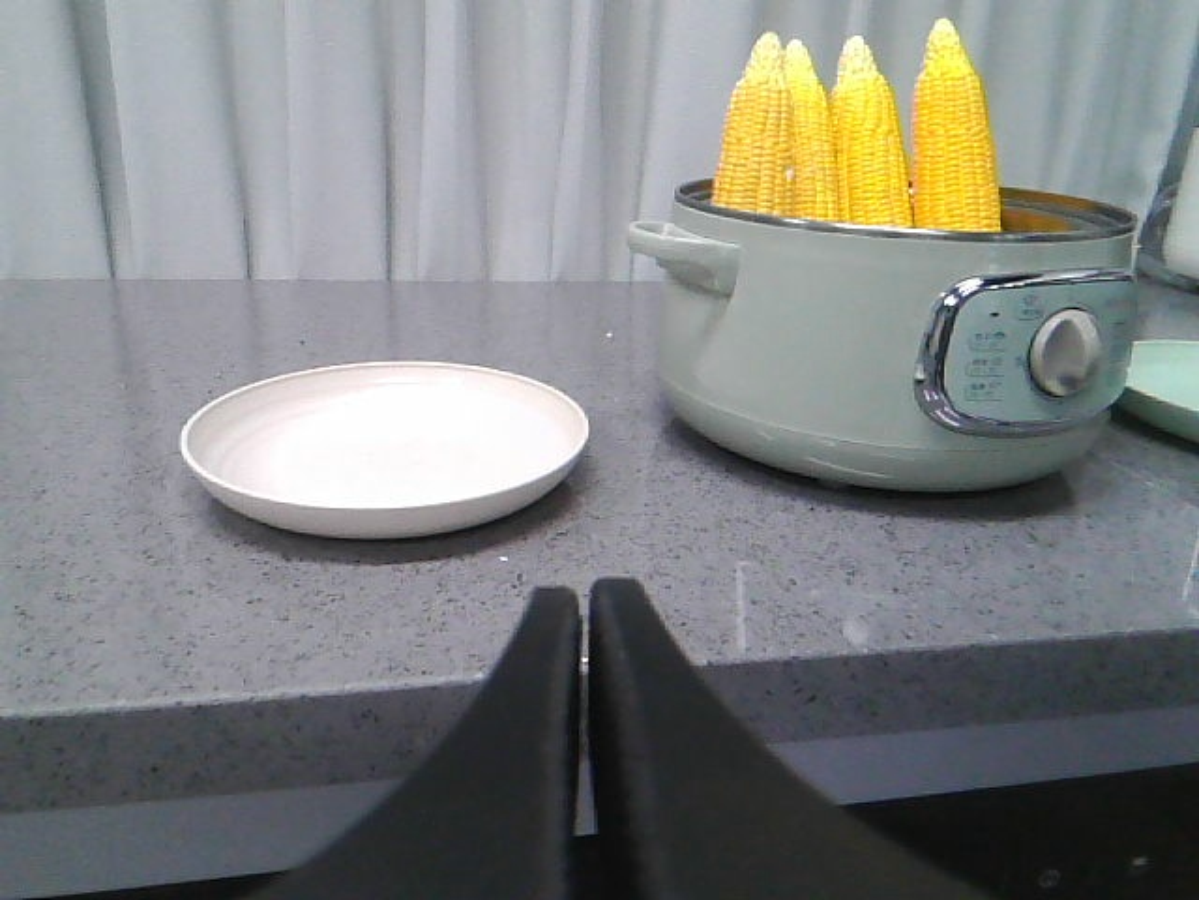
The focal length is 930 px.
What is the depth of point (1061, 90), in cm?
96.6
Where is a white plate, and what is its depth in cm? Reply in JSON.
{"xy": [364, 449], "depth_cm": 48.8}
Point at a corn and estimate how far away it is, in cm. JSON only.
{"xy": [956, 182], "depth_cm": 54.5}
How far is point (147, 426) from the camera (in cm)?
53.0
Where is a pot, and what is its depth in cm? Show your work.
Pixel: (855, 355)
Opposite edges: (876, 485), (883, 226)
Size in the image = √((883 − 876)² + (485 − 226)²) = 259 px
Real size ≈ 12.2 cm
Distance = focal length × real size ÷ size in the image = 930 × 12.2 ÷ 259 = 43.8 cm
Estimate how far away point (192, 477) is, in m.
0.47
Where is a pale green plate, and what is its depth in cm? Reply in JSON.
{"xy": [1175, 413], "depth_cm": 54.1}
